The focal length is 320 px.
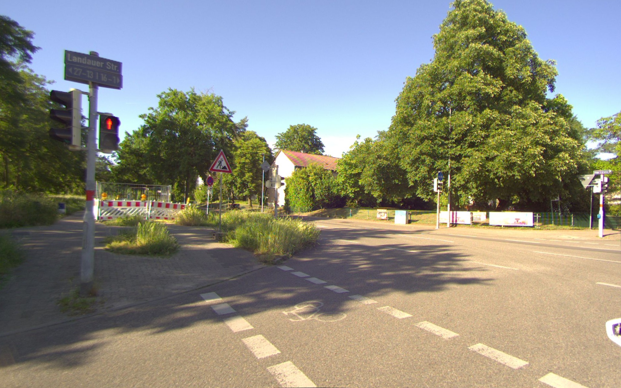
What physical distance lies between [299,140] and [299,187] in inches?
1271

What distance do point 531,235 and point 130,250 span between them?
58.8 feet

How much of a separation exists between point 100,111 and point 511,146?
64.5ft

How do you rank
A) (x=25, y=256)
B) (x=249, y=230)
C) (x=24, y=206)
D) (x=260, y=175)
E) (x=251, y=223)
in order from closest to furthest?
(x=25, y=256), (x=249, y=230), (x=251, y=223), (x=24, y=206), (x=260, y=175)

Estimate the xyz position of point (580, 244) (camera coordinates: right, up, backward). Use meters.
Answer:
(10.54, -1.90, -12.37)

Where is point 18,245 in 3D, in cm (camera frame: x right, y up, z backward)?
(-654, -111, -719)

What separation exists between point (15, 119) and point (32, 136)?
9.06 feet

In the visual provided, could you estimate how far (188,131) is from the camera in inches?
1040

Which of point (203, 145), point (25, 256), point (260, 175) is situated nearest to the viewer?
point (25, 256)

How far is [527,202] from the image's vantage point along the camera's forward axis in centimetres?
2557

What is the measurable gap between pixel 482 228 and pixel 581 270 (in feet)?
42.1

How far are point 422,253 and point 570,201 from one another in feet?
80.7

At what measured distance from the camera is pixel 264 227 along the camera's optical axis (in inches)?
374

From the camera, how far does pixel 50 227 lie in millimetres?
10750

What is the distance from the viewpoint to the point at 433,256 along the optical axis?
887cm

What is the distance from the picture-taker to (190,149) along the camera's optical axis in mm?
31945

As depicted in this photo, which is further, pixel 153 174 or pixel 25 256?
pixel 153 174

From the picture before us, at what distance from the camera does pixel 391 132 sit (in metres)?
24.7

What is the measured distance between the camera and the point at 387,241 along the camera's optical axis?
1214cm

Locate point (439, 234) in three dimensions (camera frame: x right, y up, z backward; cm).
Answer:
(603, -185, -1484)

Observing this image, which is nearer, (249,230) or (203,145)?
(249,230)

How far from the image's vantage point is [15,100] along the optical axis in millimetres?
25381

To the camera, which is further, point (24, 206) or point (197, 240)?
point (24, 206)
